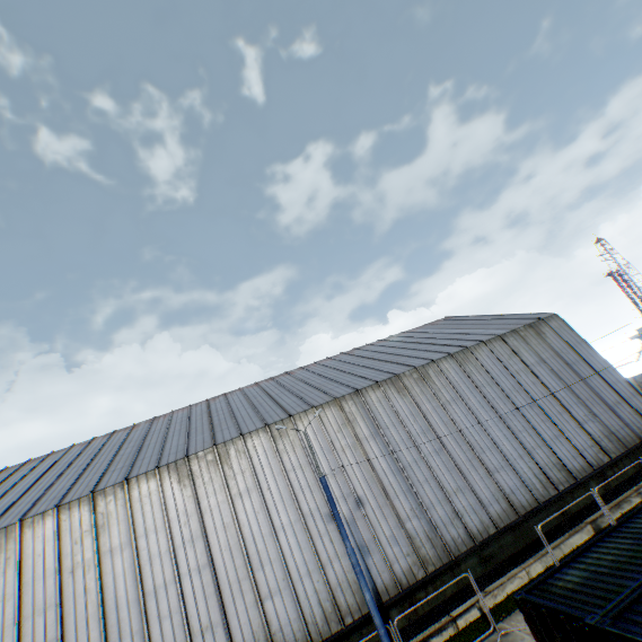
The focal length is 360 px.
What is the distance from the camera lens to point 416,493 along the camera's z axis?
1807cm

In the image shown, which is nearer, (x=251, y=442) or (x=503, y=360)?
(x=251, y=442)

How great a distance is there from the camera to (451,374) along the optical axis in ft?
75.7

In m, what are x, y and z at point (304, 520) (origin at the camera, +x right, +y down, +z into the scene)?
(-0.79, 9.74, 17.06)

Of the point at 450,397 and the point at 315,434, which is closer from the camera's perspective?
the point at 315,434

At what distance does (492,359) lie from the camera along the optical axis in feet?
78.9

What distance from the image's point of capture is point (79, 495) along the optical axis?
17368 millimetres

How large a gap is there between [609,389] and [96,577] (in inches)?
1196

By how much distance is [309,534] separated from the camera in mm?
16706

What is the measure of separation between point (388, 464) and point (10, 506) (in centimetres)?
1941

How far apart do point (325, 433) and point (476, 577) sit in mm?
9712

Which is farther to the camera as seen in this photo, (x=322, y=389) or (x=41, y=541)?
(x=322, y=389)

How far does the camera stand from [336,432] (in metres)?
20.0

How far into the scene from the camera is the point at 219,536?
647 inches

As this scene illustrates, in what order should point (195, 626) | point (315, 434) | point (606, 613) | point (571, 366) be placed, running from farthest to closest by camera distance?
point (571, 366) > point (315, 434) > point (195, 626) > point (606, 613)

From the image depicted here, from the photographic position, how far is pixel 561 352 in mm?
24860

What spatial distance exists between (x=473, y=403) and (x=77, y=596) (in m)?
21.6

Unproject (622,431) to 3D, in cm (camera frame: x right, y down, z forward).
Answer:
(1840, 688, 2124)

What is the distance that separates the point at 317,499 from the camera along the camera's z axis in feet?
58.1

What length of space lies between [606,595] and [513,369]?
17.3m

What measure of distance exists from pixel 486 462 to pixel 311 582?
11045 millimetres

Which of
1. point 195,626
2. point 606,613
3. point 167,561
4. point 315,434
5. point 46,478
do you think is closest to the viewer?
point 606,613

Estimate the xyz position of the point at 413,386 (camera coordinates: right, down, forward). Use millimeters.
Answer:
(5823, 4247, 22270)
